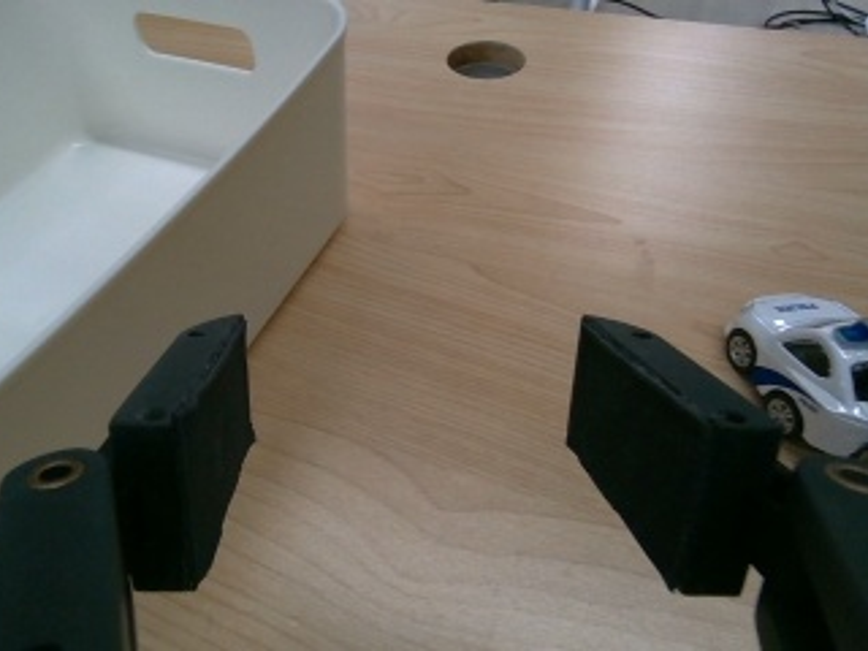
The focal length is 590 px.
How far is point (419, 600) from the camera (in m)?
0.176
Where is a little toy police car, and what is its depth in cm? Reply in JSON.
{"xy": [834, 364], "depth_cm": 18.1}
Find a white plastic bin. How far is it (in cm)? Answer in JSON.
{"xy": [66, 188], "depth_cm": 31.6}
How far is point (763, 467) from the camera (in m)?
0.068
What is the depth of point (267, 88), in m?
0.276
